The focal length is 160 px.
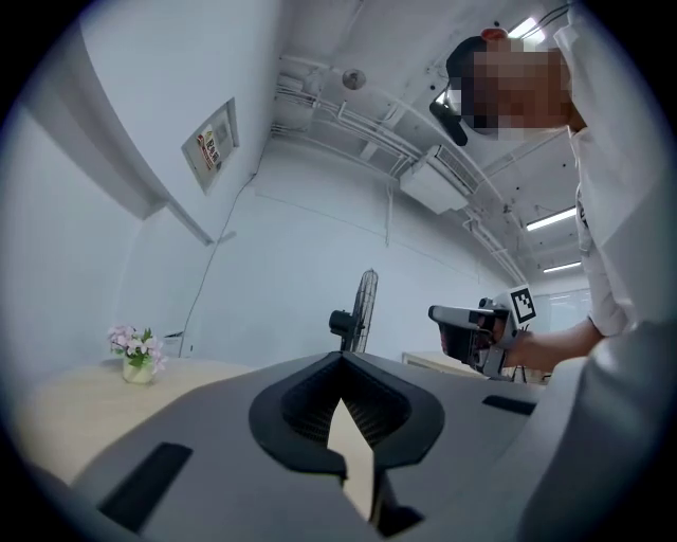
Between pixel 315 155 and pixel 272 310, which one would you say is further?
pixel 315 155

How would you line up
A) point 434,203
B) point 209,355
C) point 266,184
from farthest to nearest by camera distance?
point 434,203
point 266,184
point 209,355

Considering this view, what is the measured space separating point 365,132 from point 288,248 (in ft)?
5.514

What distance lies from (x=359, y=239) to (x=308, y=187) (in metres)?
0.861

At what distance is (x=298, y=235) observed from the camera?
1.615 metres

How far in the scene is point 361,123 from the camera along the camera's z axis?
4.832ft

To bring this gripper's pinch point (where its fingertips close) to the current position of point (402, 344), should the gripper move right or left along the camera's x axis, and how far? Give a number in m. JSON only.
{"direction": "right", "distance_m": 0.789}

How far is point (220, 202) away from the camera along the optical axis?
3.663 ft

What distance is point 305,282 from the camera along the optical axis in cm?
156.3

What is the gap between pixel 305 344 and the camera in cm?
145.9

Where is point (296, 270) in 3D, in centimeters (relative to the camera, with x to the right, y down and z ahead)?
(-42.1, -0.7, 155.3)

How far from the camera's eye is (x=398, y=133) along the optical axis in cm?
166.4

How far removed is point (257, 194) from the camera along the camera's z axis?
4.982 feet

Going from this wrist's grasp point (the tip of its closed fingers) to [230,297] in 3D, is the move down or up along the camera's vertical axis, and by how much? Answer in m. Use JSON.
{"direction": "down", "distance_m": 0.192}

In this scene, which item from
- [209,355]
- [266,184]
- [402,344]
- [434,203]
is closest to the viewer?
[209,355]

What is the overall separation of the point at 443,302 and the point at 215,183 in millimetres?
3058

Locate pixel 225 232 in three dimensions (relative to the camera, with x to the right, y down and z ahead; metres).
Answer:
(-1.103, -0.379, 1.344)

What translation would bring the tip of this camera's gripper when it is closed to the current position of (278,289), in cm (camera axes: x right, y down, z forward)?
(-58.4, 12.2, 135.2)

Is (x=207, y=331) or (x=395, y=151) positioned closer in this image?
(x=207, y=331)

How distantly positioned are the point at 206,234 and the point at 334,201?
4.528ft

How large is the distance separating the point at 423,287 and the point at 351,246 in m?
1.192

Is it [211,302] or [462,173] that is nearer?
[211,302]

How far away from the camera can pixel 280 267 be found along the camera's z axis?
1.503 m

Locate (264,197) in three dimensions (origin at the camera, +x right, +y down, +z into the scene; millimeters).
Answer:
(-800, -798, 1544)

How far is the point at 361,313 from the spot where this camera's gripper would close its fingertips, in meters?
0.966

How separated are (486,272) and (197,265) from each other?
189.00 inches

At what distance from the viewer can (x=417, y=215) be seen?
2256 mm
